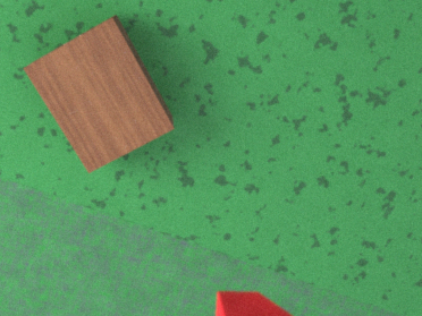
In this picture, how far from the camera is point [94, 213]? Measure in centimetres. 124.4 cm
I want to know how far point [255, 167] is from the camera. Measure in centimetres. 33.7 cm
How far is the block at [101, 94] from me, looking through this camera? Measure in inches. 11.1 in
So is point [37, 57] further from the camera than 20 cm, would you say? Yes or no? Yes
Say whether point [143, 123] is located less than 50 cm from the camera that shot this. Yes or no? Yes
